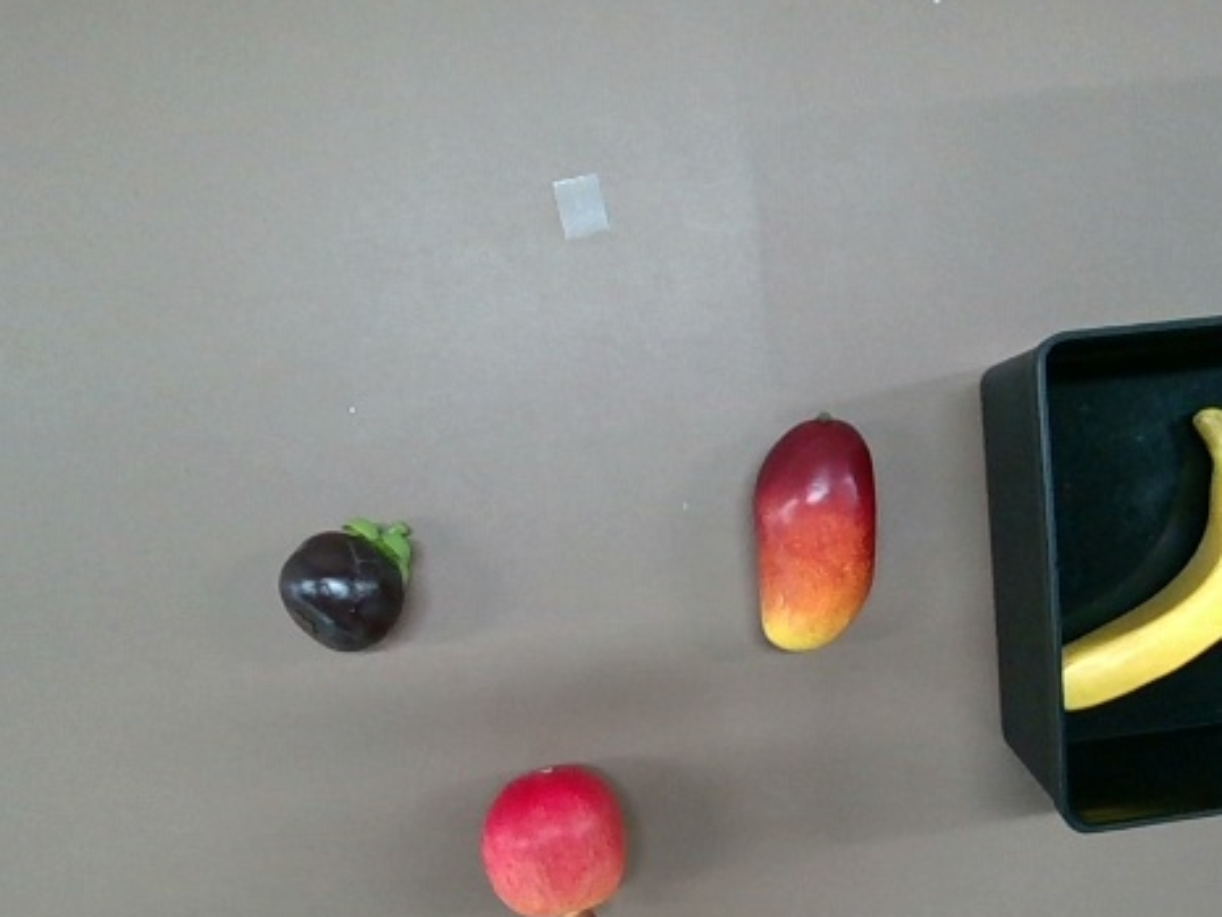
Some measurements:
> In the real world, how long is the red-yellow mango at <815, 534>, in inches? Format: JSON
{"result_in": 4.6}
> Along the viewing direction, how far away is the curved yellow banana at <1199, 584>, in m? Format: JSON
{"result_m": 0.549}
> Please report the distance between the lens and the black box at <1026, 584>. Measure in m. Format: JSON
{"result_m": 0.511}
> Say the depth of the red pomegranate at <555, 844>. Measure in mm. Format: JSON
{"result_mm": 516}
